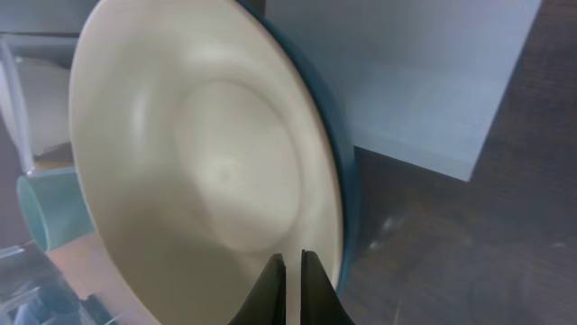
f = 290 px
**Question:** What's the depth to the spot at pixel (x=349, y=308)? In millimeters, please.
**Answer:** About 183 mm.

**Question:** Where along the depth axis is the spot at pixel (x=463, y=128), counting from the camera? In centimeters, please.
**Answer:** The spot at pixel (x=463, y=128) sits about 12.5 cm away.

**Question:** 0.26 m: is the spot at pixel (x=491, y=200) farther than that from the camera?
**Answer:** no

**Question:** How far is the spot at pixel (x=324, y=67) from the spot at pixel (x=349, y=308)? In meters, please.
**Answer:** About 0.146 m, straight-line.

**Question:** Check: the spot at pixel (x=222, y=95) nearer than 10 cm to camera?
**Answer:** no

